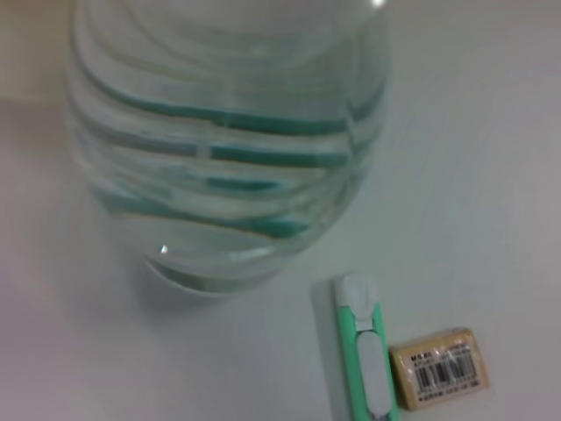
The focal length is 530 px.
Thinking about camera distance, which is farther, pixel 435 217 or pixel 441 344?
pixel 435 217

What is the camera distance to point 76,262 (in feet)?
0.56

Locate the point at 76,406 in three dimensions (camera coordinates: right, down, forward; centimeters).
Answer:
(-5.9, 5.8, 16.1)

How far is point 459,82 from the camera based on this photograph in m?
0.23

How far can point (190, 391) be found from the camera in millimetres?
166

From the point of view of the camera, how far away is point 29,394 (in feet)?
0.53

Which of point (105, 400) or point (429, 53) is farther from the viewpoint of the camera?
point (429, 53)

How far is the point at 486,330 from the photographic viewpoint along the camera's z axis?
187 mm

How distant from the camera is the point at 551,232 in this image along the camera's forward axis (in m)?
0.21

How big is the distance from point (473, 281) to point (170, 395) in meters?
0.11

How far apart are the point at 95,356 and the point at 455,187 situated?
0.14 meters

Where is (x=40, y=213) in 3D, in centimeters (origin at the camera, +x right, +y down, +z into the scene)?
(-7.5, 0.0, 17.4)

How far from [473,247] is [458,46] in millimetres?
91

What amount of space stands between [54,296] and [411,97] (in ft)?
0.51

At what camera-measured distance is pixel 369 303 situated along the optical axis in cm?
17.2

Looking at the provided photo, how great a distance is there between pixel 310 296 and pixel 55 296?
8.1 cm

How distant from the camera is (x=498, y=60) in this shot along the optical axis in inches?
9.18

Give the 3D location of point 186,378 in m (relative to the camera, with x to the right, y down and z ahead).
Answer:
(-0.027, 0.052, 0.167)

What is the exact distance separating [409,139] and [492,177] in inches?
1.46

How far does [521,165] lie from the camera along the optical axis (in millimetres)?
222
